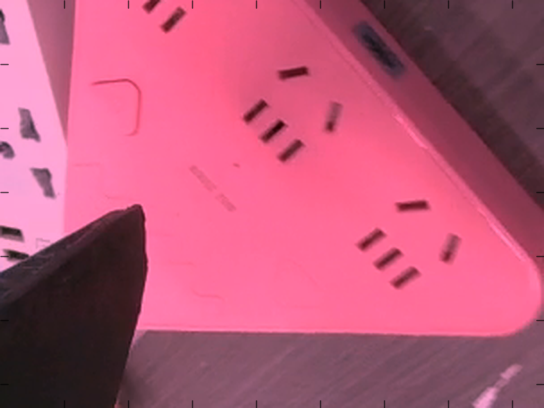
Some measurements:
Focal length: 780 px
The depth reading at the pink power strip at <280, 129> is 18.5 centimeters.
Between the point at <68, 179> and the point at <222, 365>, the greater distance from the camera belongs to the point at <222, 365>.
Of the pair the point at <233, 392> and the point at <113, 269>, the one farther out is the point at <233, 392>.
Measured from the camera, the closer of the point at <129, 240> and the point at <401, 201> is the point at <129, 240>.
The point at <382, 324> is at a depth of 19.8 centimeters.
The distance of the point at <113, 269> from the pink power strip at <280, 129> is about 6.2 centimeters.
